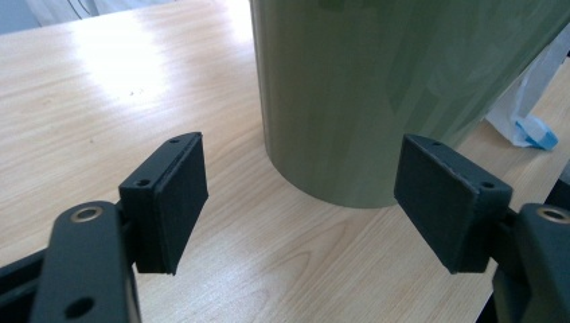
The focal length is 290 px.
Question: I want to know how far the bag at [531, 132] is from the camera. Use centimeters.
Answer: The camera is 29.2 cm from the bag at [531, 132].

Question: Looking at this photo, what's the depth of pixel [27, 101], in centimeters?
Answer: Depth: 30.3 cm.

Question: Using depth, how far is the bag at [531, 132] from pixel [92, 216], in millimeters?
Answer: They're about 373 mm apart.

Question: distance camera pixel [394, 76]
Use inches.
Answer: Looks like 5.4 in.

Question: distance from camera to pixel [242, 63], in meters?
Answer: Looks like 0.380 m.

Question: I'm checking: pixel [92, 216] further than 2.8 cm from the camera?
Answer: yes

